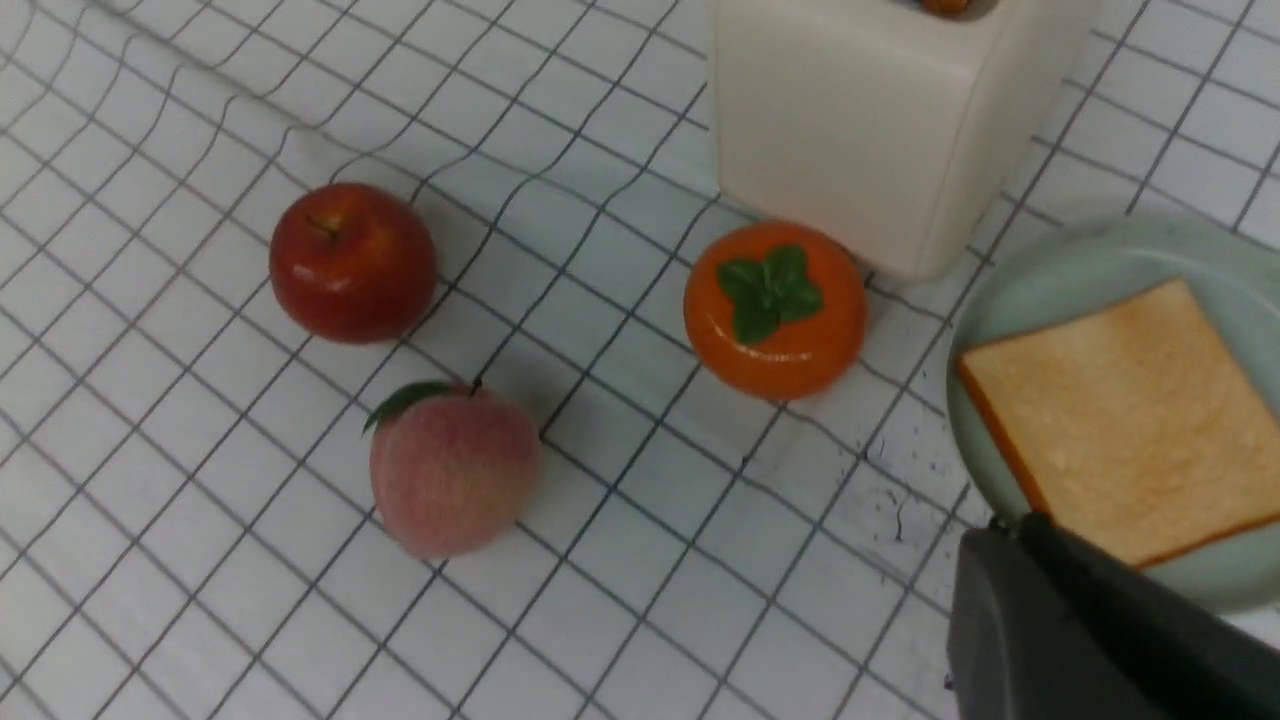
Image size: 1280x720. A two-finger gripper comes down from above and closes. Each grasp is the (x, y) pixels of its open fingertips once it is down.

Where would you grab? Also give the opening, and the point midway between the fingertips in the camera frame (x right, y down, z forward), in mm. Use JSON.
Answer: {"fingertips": [[389, 544], [508, 387]], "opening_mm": 90, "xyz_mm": [-98, 41, 425]}

